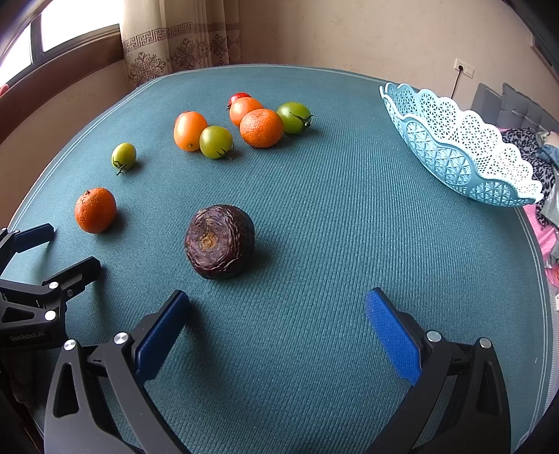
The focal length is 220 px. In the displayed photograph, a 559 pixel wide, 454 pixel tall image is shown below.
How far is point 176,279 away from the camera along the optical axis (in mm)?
117

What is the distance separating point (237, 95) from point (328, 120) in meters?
0.112

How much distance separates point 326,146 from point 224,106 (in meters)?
0.154

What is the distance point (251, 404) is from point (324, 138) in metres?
0.222

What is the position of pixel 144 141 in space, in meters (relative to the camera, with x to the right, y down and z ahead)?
(-0.157, -0.106, 0.205)

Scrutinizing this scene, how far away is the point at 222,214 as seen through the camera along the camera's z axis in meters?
0.108

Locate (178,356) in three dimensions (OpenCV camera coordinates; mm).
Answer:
(-53, 67, 92)

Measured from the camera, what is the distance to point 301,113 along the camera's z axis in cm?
18.1

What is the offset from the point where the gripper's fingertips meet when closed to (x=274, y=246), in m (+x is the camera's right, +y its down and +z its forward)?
(-0.003, -0.027, 0.000)

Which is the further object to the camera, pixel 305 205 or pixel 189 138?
pixel 189 138

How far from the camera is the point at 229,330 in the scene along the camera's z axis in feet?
0.333

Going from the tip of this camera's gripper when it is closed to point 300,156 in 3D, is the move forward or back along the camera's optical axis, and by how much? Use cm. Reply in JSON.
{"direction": "forward", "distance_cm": 5.0}

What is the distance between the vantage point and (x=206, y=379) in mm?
86

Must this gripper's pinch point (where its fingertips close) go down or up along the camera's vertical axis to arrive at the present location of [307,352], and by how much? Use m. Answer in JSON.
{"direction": "down", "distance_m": 0.025}

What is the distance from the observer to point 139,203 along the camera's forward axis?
15.0 cm

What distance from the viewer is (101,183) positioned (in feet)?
0.550

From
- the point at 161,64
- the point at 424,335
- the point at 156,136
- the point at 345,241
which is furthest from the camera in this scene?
the point at 161,64

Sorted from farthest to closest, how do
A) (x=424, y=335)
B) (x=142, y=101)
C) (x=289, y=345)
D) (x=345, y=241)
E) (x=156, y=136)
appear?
(x=142, y=101), (x=156, y=136), (x=345, y=241), (x=289, y=345), (x=424, y=335)

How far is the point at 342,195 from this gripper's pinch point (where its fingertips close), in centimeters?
8.3

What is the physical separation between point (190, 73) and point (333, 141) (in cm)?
45.1

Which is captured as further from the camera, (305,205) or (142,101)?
(142,101)

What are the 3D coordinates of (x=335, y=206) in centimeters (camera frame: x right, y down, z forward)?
(4.1, -1.7, 14.7)

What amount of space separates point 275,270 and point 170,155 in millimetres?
155

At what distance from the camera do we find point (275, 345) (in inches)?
3.84

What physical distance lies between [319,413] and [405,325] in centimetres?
6.0

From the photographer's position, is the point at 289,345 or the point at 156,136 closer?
the point at 289,345

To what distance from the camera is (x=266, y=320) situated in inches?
4.14
